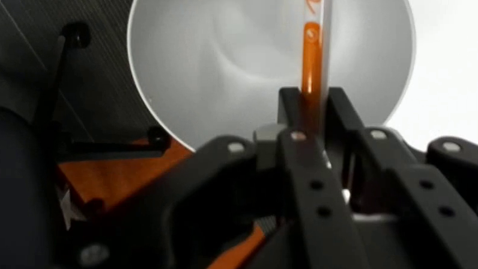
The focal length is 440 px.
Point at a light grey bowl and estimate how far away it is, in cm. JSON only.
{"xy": [215, 21], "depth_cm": 32.5}
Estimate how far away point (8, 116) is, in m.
0.807
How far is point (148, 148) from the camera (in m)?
1.197
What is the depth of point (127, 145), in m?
1.191
